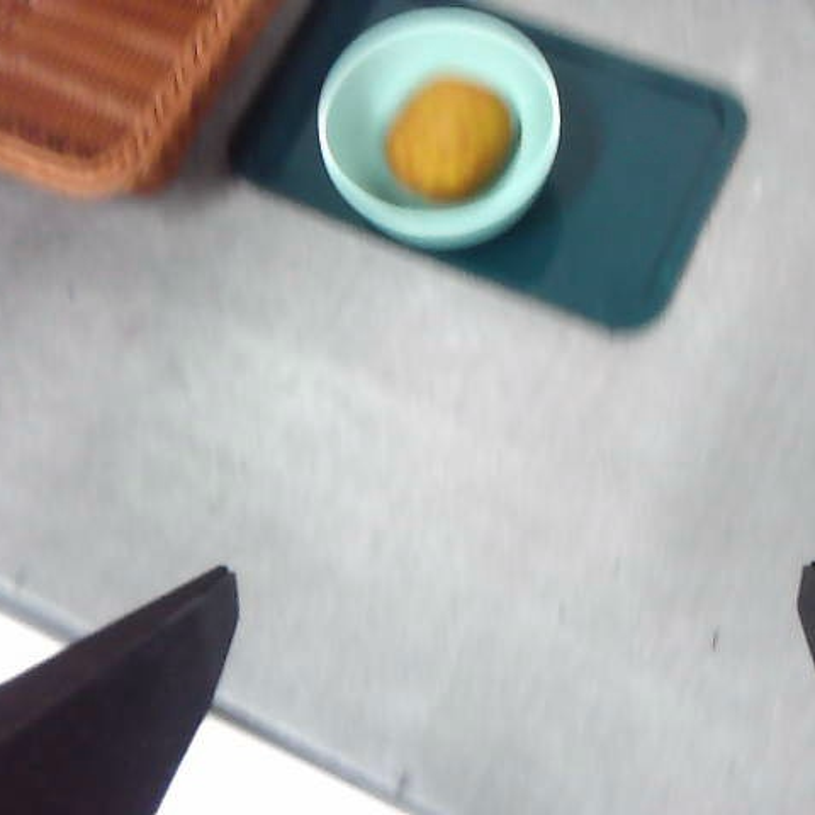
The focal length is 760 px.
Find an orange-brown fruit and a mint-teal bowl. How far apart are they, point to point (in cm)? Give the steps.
Orange-brown fruit: pixel (450, 140), depth ≈ 38.7 cm
Mint-teal bowl: pixel (355, 102), depth ≈ 39.7 cm
Gap across the image ≈ 5.5 cm
Depth gap = 39.7 − 38.7 = 1.0 cm
Total distance = √(gap across the image² + depth gap²) = √(5.5² + 1.0²) = 5.6 cm
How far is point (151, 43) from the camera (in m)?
0.452
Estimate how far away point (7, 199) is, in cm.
43.9
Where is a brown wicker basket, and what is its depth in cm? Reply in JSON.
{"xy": [80, 87], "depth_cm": 44.6}
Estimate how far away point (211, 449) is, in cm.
40.0
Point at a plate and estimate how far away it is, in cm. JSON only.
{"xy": [640, 189], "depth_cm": 42.9}
